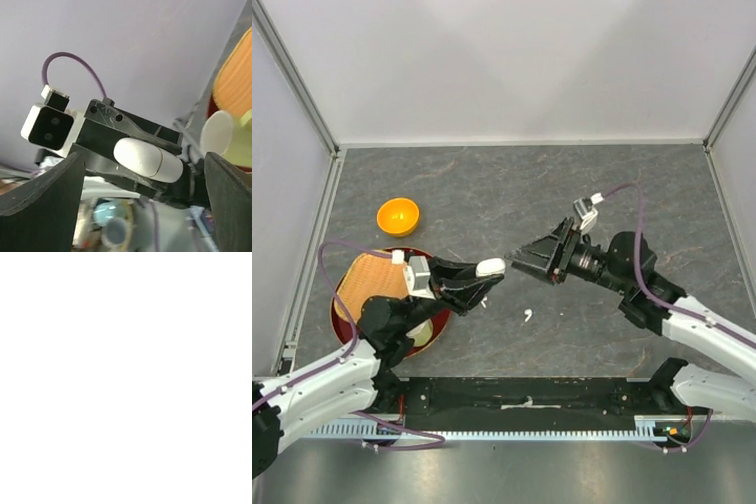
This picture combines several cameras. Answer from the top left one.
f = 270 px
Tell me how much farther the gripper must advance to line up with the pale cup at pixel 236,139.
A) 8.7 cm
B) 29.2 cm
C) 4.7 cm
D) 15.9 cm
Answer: D) 15.9 cm
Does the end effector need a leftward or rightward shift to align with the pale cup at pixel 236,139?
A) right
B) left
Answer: A) right
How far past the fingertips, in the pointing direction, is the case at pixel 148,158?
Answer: 1.8 cm
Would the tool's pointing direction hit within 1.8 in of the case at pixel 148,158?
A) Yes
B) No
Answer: A) Yes
